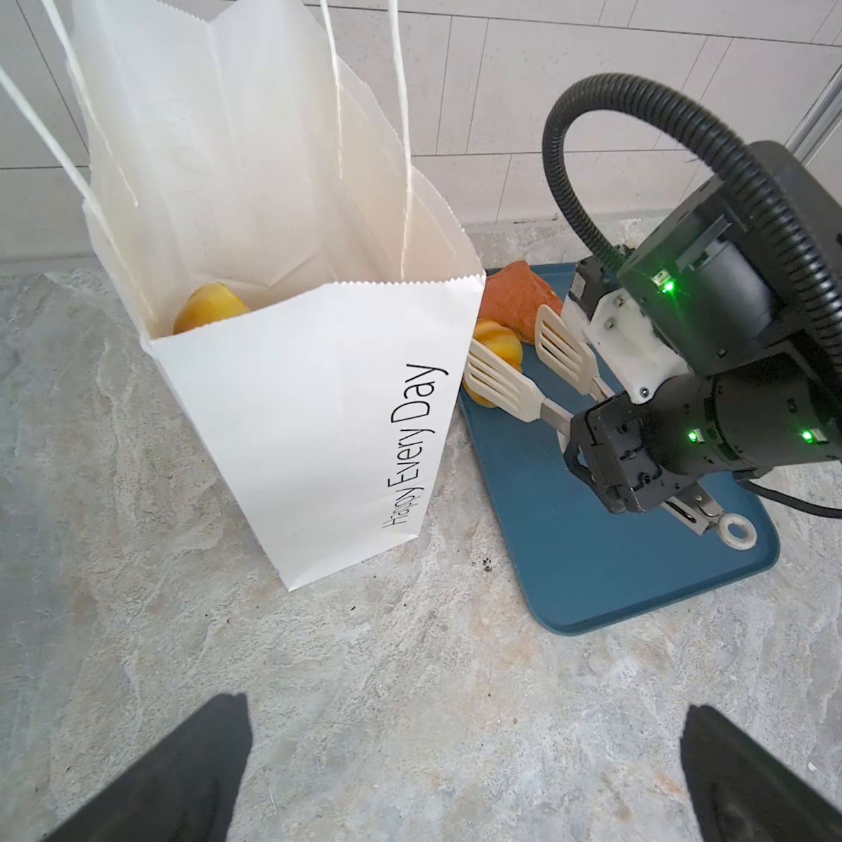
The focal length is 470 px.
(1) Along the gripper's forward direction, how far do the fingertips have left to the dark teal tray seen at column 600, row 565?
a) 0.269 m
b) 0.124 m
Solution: a
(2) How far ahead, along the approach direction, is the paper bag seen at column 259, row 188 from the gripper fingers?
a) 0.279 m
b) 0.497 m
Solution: a
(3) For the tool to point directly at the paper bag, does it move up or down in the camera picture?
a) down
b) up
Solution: b
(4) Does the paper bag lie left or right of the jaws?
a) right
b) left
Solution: b
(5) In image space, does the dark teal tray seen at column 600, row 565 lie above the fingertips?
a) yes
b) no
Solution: a
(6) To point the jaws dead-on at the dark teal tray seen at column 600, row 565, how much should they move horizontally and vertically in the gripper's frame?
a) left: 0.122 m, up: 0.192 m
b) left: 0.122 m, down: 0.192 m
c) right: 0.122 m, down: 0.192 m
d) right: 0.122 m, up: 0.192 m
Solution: c
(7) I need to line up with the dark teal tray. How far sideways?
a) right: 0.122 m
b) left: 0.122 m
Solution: a
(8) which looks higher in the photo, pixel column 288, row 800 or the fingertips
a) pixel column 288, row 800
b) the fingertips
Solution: b
